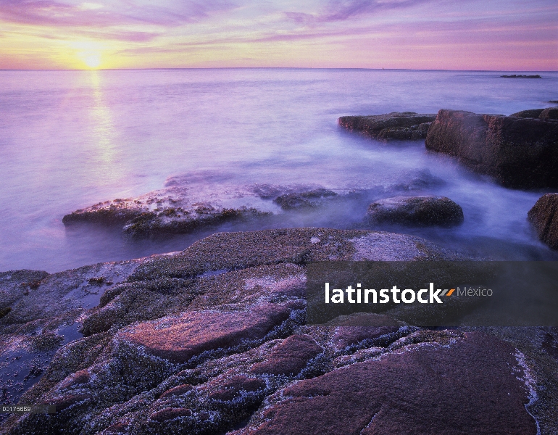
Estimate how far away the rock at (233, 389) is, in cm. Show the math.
Edge pixels: (208, 397), (262, 379)
Real size ~ 38.3 cm
Size in the image = sqrt((262 - 208)**2 + (397 - 379)**2) = 57 px
Focal length ~ 350 px
Distance = focal length * real size / size in the image = 350 * 38.3 / 57 = 235.2 cm
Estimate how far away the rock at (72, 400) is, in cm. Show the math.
Edge pixels: (54, 412), (91, 395)
Real size ~ 28.7 cm
Size in the image = sqrt((91 - 54)**2 + (412 - 395)**2) = 41 px
Distance = focal length * real size / size in the image = 350 * 28.7 / 41 = 245.0 cm
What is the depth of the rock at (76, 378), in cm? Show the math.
Edge pixels: (59, 383), (89, 374)
Real size ~ 23.8 cm
Size in the image = sqrt((89 - 59)**2 + (383 - 374)**2) = 31 px
Distance = focal length * real size / size in the image = 350 * 23.8 / 31 = 268.7 cm
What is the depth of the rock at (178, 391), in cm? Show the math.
Edge pixels: (159, 397), (193, 386)
Real size ~ 24.5 cm
Size in the image = sqrt((193 - 159)**2 + (397 - 386)**2) = 36 px
Distance = focal length * real size / size in the image = 350 * 24.5 / 36 = 238.2 cm
